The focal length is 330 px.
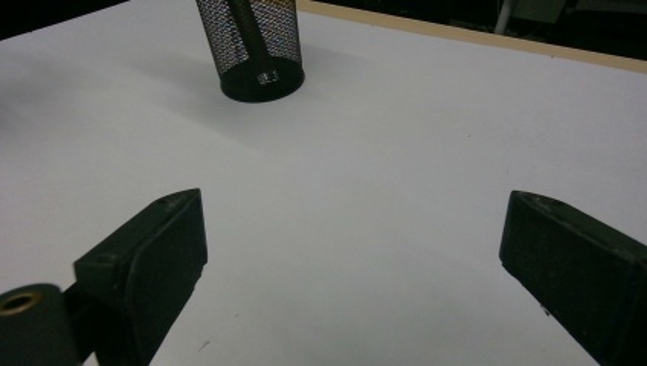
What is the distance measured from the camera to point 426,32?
1.457ft

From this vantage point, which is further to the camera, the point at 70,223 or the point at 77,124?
the point at 77,124

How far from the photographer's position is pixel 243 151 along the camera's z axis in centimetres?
25.4

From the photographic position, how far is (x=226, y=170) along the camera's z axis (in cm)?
24.0

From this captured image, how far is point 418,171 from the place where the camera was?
0.750ft

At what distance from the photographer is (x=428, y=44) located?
36.9cm

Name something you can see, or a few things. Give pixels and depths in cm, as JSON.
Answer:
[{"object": "cup", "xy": [251, 46], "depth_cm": 26.7}]

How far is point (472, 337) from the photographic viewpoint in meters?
0.151

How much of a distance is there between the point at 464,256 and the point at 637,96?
0.782ft

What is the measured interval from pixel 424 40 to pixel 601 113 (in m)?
0.188

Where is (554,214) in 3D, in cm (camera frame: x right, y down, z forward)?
(5.0, 0.7, 7.2)

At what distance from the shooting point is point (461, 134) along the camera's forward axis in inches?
10.02

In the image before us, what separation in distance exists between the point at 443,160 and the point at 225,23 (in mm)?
195

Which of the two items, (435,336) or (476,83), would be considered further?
(476,83)

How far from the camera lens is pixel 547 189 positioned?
0.211 m

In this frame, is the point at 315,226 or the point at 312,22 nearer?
the point at 315,226

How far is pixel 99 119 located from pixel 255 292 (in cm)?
23.6

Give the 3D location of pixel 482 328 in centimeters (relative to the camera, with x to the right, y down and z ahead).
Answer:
(7.5, 6.8, 15.3)
